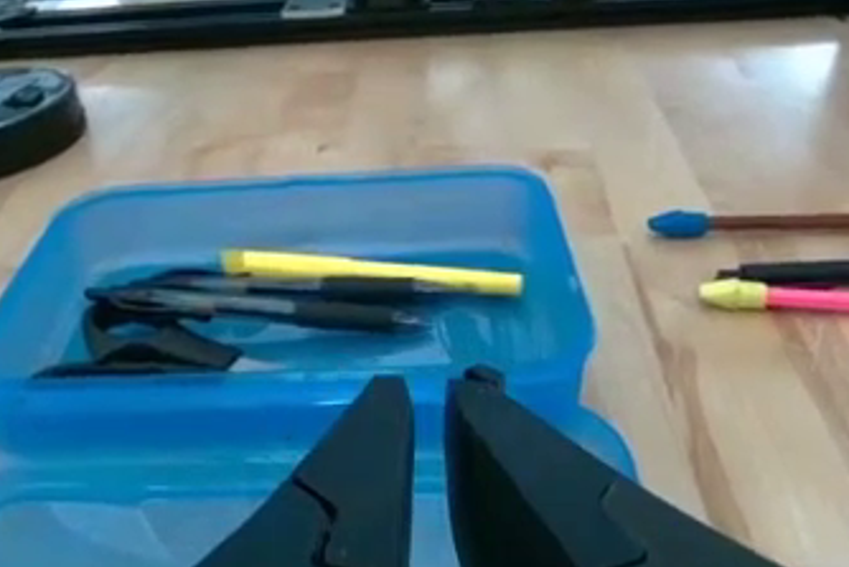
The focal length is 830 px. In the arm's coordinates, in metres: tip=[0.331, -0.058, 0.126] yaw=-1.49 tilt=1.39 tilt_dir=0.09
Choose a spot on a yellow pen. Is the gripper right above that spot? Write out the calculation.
Yellow pen: pixel (372, 268)
Spot straight below the gripper: below the picture
Error right in the picture ≈ -0.004 m
Error up in the picture ≈ 0.216 m
Picture right, in the arm's axes = (cos(yaw), sin(yaw)) = (cos(-1.49), sin(-1.49)) = (0.081, -0.997)
Picture up, in the arm's axes = (-sin(yaw), cos(yaw)) = (0.997, 0.081)
Move = error right · picture right + error up · picture up = -0.004 · (0.081, -0.997) + 0.216 · (0.997, 0.081) = (0.215, 0.021) m
Target = tip + move = (0.331, -0.058) + (0.215, 0.021) = (0.546, -0.037) m
Length of the move = √(0.215² + 0.021²) = 0.216 m
Lined up (within 0.02 m)? 0.216 ≥ 0.02, so no
